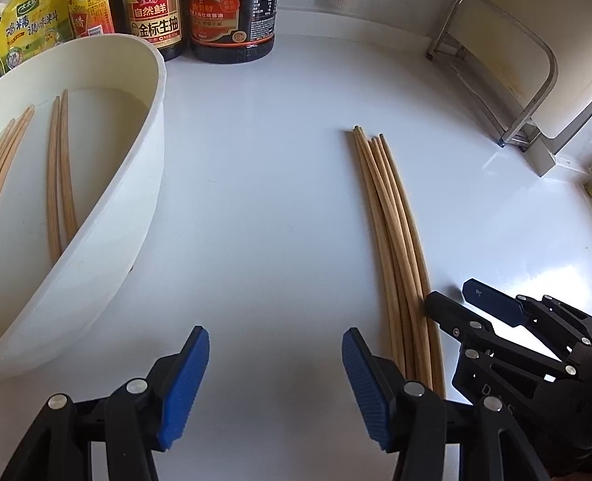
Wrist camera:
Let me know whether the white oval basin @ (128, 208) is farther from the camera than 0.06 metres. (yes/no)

Yes.

